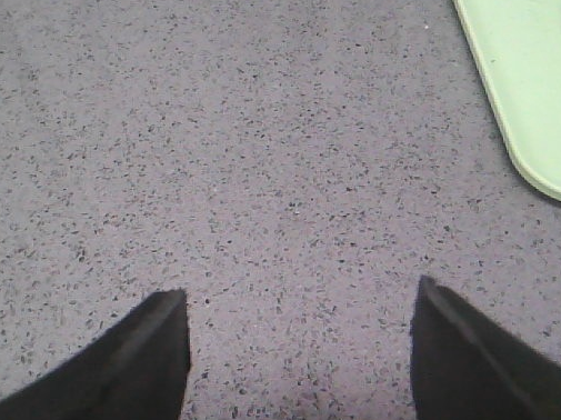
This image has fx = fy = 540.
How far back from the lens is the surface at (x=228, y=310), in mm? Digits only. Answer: 247
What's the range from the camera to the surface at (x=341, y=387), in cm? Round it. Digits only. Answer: 23
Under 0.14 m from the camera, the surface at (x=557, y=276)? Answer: No
